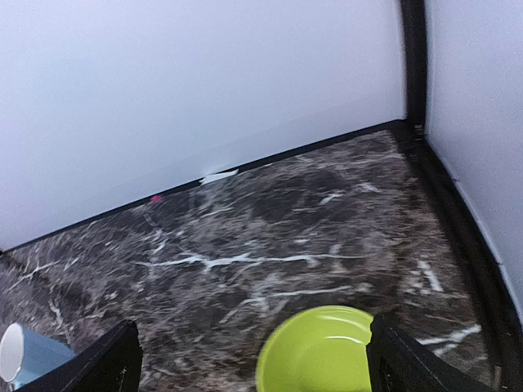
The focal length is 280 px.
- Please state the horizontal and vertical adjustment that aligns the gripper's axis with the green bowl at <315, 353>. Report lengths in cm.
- Aiming the tool tip at the green bowl at <315, 353> without moving forward requires 5.6 centimetres right and 14.1 centimetres down.
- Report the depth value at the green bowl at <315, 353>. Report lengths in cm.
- The distance from the camera to the green bowl at <315, 353> is 22.7 centimetres.
